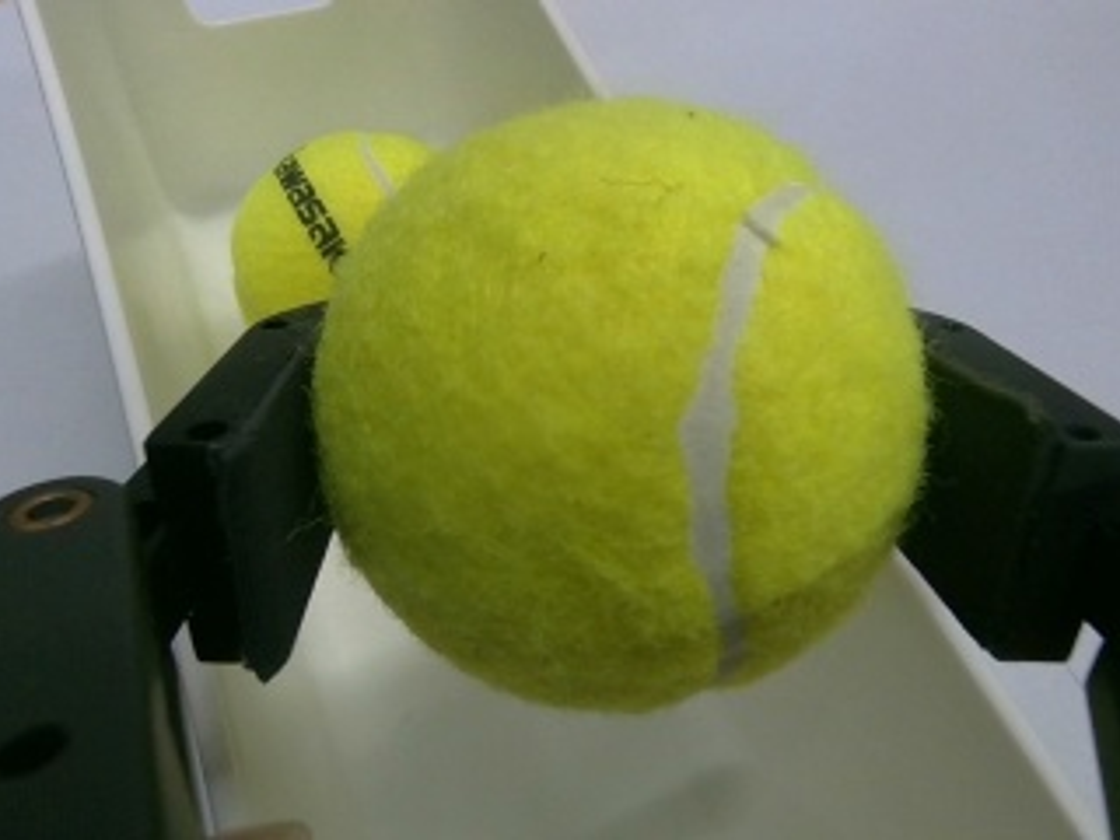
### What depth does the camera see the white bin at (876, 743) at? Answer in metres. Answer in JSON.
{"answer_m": 0.127}

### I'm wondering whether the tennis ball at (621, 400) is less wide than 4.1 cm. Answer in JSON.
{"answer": false}

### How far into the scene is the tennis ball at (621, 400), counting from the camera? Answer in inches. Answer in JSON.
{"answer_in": 2.1}

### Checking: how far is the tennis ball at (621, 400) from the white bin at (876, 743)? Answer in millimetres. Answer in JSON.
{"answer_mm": 105}

